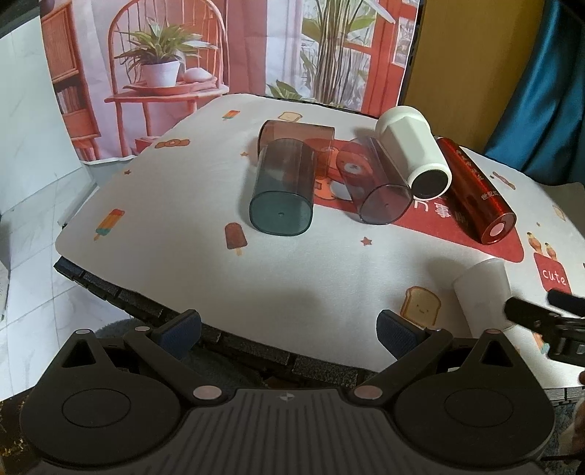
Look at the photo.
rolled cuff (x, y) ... not in this picture
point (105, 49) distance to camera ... 554 mm
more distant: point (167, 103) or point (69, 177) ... point (69, 177)
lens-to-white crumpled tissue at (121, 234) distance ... not in this picture
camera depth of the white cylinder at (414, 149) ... 318 mm
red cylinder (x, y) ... (476, 189)
